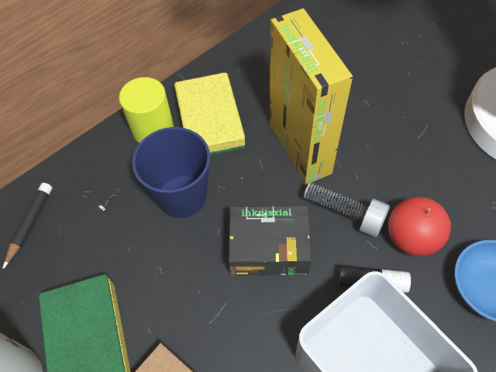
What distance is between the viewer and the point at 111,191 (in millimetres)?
605

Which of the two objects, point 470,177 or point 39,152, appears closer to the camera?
point 470,177

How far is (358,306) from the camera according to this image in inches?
20.69

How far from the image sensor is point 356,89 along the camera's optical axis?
66.9cm

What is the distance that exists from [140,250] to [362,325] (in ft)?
0.810

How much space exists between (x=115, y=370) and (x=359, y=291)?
0.792 ft

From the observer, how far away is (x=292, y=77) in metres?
0.503

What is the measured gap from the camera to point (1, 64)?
78.9 centimetres

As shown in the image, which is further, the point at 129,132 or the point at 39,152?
the point at 39,152

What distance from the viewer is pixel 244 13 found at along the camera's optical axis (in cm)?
112.0

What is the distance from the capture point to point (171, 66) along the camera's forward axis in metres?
1.067

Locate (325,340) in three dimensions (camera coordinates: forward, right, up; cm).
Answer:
(51.0, 7.7, -15.2)

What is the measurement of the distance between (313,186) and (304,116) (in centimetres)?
9.1

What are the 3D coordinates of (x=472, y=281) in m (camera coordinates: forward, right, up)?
(0.534, 0.231, -0.099)

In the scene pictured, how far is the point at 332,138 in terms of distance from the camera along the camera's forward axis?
538 mm

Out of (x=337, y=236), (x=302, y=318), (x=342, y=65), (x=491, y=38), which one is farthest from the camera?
(x=491, y=38)

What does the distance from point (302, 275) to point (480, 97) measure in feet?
0.992
